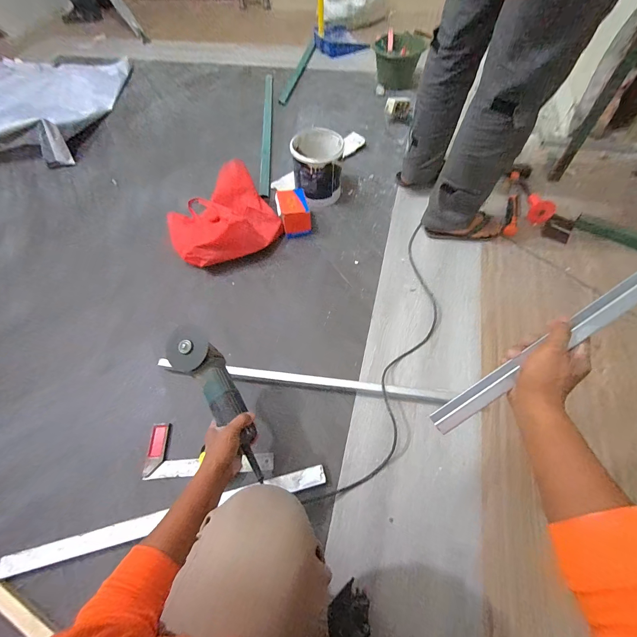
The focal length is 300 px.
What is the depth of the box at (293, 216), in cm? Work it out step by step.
Opposite edges: (290, 189), (298, 236)
Actual size ≈ 16.1 cm
Apparent size = sqrt((298 - 290)^2 + (236 - 189)^2) = 48 px
Depth = focal length * actual size / apparent size = 300 * 16.1 / 48 = 100.6 cm
